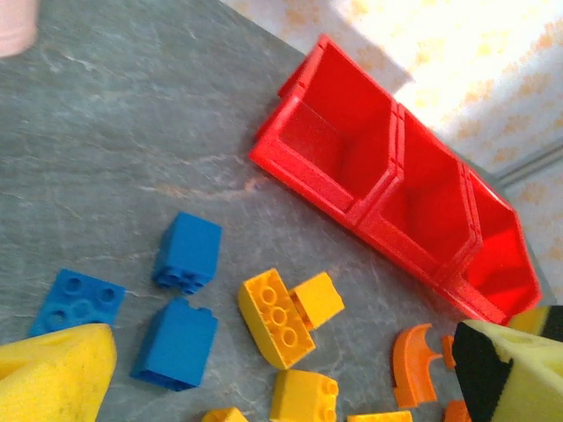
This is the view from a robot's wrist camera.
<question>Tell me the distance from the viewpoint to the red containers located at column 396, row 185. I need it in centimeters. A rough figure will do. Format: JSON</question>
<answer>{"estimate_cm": 32}</answer>
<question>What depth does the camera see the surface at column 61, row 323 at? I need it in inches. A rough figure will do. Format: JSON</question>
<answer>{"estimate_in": 6}</answer>
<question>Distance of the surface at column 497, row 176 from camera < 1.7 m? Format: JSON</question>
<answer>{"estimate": true}</answer>
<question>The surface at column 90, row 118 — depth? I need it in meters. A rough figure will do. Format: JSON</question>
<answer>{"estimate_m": 0.26}</answer>
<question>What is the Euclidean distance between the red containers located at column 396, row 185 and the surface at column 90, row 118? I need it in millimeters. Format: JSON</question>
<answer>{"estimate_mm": 264}</answer>
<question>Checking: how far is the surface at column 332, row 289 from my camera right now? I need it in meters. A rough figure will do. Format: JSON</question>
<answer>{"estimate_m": 0.27}</answer>
